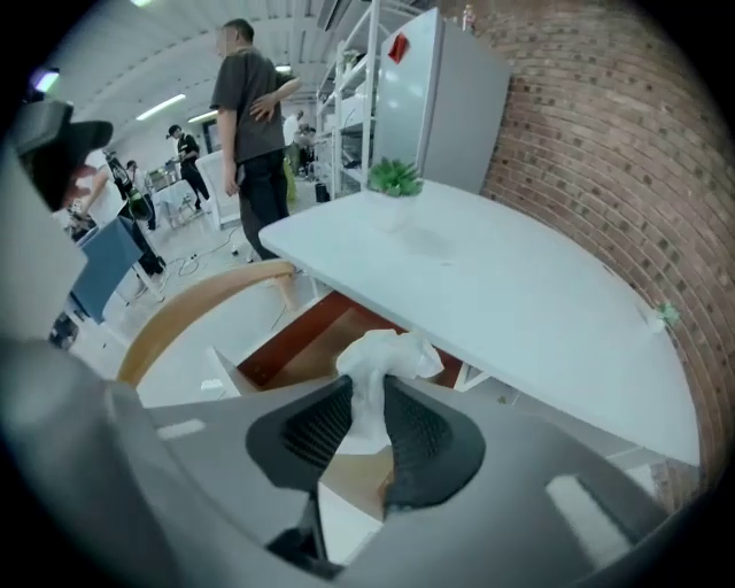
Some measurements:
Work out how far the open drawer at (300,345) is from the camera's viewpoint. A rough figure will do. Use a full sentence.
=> Measured from the camera, the open drawer at (300,345) is 32 cm away.
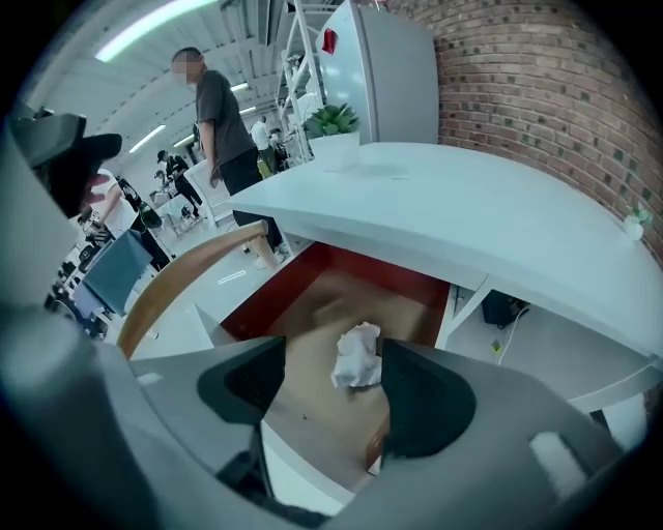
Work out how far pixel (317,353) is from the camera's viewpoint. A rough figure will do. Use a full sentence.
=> Measured from the camera, pixel (317,353) is 25 cm away.
